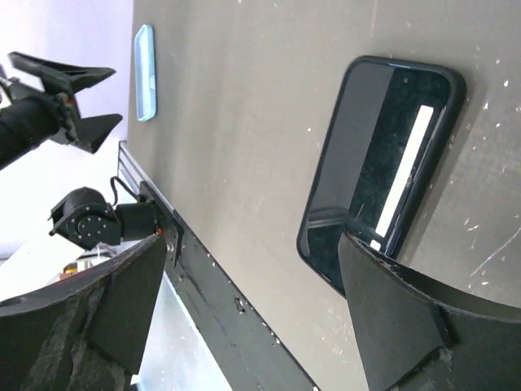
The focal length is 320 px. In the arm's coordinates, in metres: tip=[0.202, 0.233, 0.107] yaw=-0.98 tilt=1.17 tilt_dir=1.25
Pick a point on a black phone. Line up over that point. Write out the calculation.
Black phone: at (396, 110)
Spot straight below the gripper: (366, 226)
Offset right in the picture ~ 0.020 m
Offset up in the picture ~ 0.069 m
Picture right, in the arm's axes = (cos(yaw), sin(yaw)) = (cos(-0.98), sin(-0.98)) = (0.557, -0.830)
Picture up, in the arm's axes = (-sin(yaw), cos(yaw)) = (0.830, 0.557)
Move = offset right * picture right + offset up * picture up = 0.020 * (0.557, -0.830) + 0.069 * (0.830, 0.557) = (0.068, 0.022) m
Goal = tip + move = (0.202, 0.233) + (0.068, 0.022) = (0.270, 0.255) m
Length of the move = sqrt(0.068**2 + 0.022**2) = 0.071 m
Lined up to begin with (within 0.02 m)? 0.071 >= 0.02, so no
